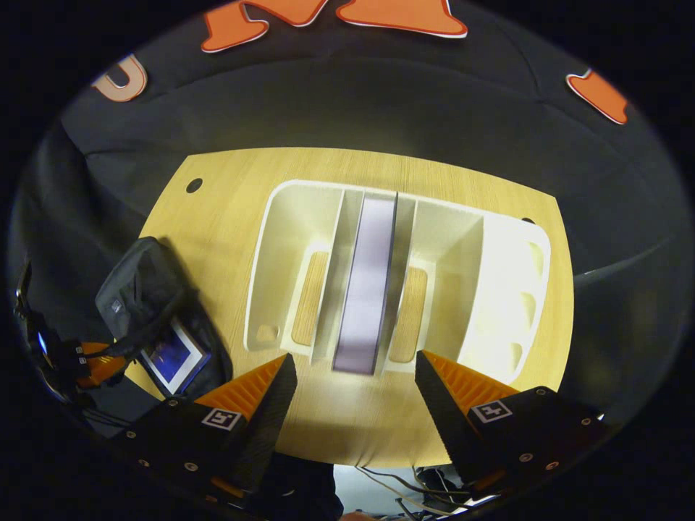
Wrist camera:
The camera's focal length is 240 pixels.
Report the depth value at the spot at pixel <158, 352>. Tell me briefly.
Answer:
Depth: 31 cm.
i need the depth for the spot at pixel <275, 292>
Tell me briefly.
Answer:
Depth: 31 cm.
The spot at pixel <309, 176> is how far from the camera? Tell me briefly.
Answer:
Roughly 47 cm from the viewpoint.
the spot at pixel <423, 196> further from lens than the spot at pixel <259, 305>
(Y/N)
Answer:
Y
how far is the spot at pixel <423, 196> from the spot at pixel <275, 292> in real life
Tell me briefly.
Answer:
Best guess: 35 cm.
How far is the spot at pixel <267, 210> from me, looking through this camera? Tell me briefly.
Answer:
Roughly 25 cm.
